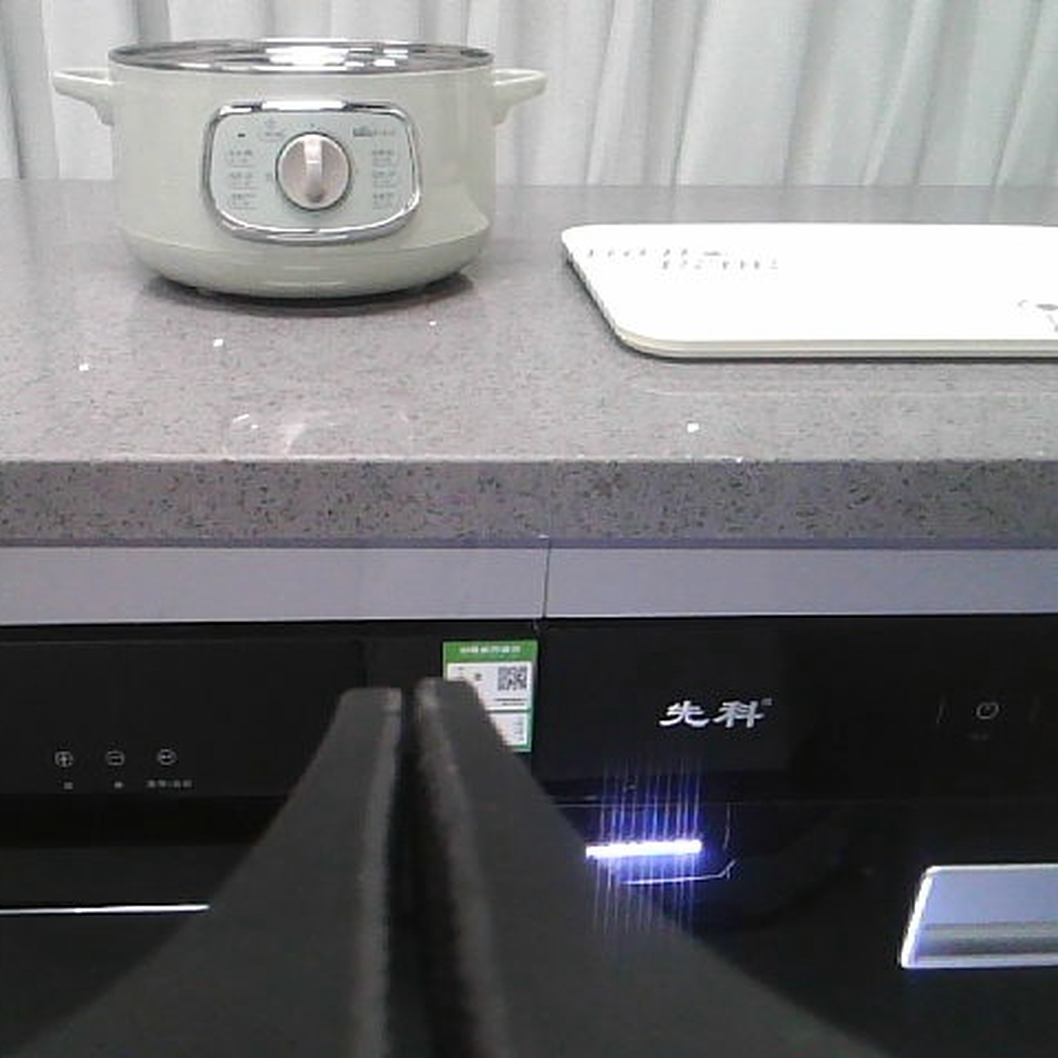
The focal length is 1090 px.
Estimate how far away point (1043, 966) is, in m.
0.618
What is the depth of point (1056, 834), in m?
0.574
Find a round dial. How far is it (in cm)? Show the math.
Position in the image: (316, 170)
Edge pixels: (314, 133), (314, 208)
Span in pixels = 208 - 133 = 75 px
Actual span ~ 3.9 cm
Distance from the camera = focal length * actual span / span in pixels = 1090 * 3.9 / 75 = 56.7 cm
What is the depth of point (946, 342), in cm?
57.0
